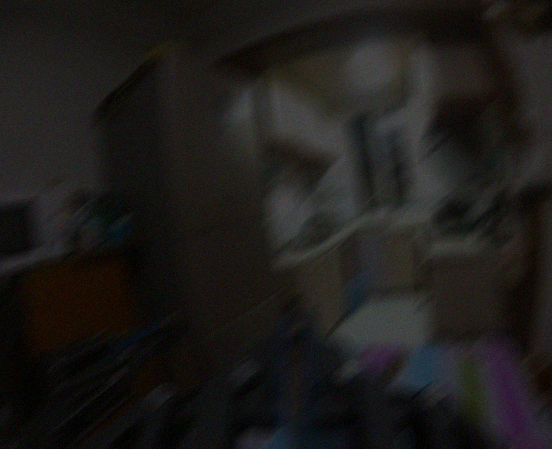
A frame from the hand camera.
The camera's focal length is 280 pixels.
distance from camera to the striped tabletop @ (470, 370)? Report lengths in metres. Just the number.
0.464
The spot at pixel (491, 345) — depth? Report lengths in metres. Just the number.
0.521
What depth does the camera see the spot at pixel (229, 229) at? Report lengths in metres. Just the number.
1.061
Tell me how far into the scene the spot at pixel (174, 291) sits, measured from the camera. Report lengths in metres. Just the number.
0.913
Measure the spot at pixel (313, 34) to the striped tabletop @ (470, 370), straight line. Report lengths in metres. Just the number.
1.626
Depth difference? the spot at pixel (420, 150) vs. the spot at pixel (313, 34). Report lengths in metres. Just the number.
1.732
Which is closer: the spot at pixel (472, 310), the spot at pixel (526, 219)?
spot at pixel (526, 219)
